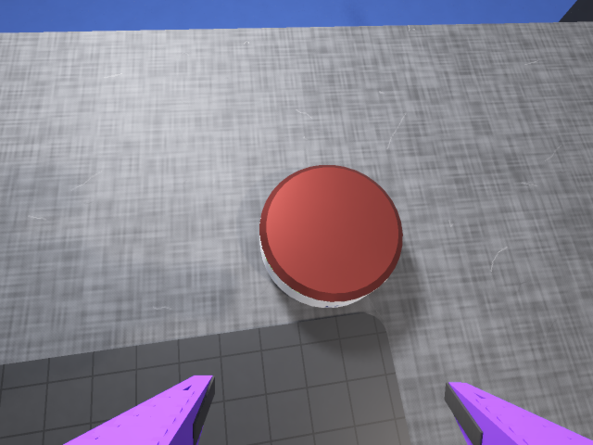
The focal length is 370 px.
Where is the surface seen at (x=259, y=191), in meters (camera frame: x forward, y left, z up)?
(0.256, 0.025, 0.022)

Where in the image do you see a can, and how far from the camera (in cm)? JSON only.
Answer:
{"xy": [329, 235], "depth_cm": 21.1}

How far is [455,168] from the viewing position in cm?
27.4

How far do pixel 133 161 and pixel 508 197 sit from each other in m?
0.268

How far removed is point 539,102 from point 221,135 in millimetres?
257

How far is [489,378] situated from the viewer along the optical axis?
22.4cm

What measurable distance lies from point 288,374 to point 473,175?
192 millimetres

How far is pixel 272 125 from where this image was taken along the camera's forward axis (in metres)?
0.275

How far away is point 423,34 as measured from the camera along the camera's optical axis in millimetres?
317

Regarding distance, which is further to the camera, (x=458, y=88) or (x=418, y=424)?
(x=458, y=88)

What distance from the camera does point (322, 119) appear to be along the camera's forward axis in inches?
11.03

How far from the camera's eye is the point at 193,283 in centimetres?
23.1

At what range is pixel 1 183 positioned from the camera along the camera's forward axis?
24.4cm

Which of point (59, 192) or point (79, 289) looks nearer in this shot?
point (79, 289)

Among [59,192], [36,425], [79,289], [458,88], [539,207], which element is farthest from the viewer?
[458,88]

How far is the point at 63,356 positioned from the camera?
0.686 ft

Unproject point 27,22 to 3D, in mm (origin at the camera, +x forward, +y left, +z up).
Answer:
(1420, 1035, 768)

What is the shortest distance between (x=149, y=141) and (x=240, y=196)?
3.05 inches
